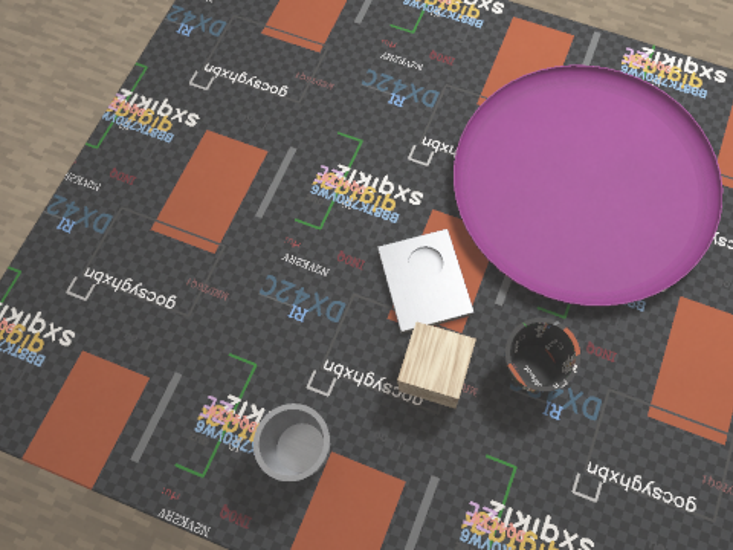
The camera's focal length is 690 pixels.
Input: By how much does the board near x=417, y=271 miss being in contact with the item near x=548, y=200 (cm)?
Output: Approx. 1.8 cm
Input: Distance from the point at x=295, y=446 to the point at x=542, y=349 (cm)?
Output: Approx. 25.4 cm
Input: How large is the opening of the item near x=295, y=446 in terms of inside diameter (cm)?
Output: Approx. 5.6 cm
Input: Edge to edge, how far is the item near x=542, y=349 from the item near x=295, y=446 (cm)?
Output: Approx. 16.8 cm
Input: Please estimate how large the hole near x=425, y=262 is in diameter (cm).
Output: Approx. 3.6 cm
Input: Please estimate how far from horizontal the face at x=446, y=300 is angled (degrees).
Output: Approx. 0°
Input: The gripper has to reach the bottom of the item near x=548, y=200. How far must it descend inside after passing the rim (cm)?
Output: Approx. 1.6 cm
